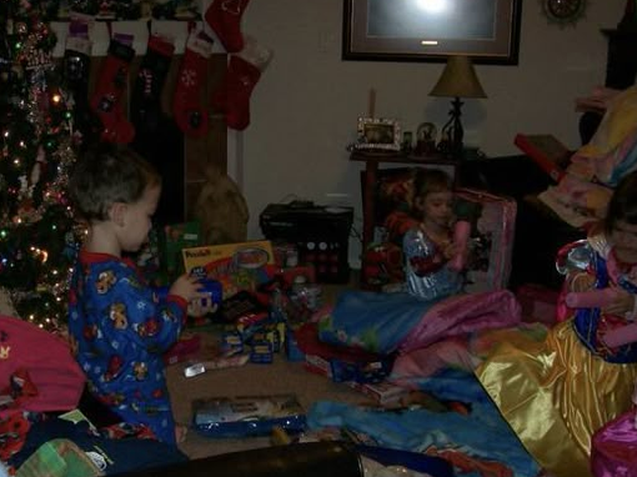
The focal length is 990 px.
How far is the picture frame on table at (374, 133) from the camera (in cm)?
529.3
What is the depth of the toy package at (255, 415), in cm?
341.8
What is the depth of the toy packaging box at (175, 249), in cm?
508.6
